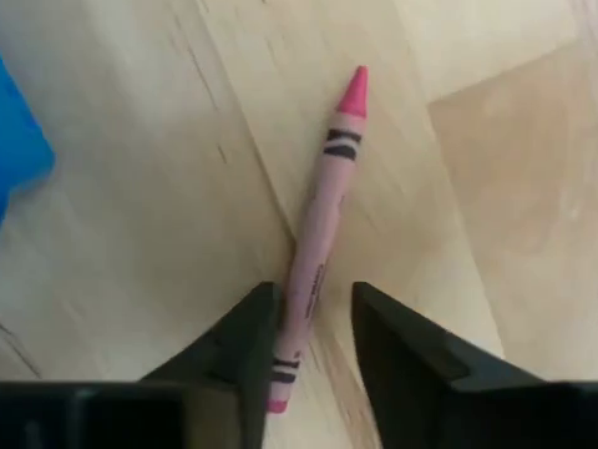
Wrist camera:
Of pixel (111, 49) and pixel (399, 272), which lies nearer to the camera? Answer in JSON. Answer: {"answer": "pixel (111, 49)"}
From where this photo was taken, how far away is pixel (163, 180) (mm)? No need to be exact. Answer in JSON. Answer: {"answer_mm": 98}
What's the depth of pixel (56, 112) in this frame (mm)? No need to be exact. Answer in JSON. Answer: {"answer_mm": 91}
